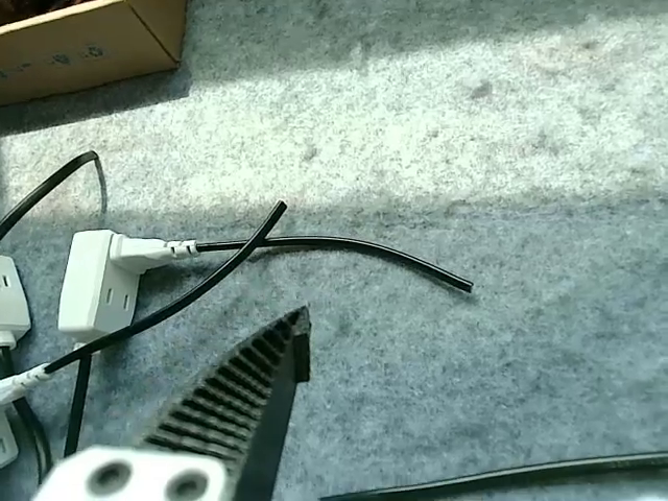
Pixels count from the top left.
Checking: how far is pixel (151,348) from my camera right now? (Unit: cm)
22.2 cm.
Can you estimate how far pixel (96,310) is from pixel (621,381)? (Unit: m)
0.210 m.
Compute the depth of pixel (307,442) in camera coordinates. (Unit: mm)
188 mm.
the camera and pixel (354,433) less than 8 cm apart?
No.
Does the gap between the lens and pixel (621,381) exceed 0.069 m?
Yes.
